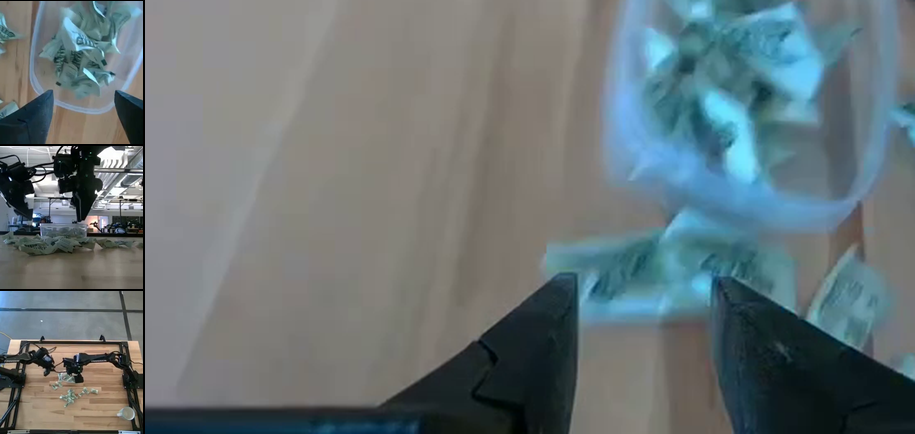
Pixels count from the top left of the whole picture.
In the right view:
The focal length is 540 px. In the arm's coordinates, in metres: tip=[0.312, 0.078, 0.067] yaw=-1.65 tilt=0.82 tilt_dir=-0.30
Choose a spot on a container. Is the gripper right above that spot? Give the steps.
Container: at (749, 75)
Spot straight below the gripper: (583, 365)
Offset right in the image: about 0.057 m
Offset up in the image: about 0.105 m
Image right, in the arm's axes = (cos(yaw), sin(yaw)) = (cos(-1.65), sin(-1.65)) = (-0.079, -0.997)
Image up, in the arm's axes = (-sin(yaw), cos(yaw)) = (0.997, -0.079)
Move = offset right * image right + offset up * image up = 0.057 * (-0.079, -0.997) + 0.105 * (0.997, -0.079) = (0.100, -0.065) m
New position = tip + move = (0.312, 0.078) + (0.100, -0.065) = (0.412, 0.013) m
Length of the move = sqrt(0.100^2 + (-0.065)^2) = 0.119 m
Lined up (within 0.02 m)? 0.119 >= 0.02, so no
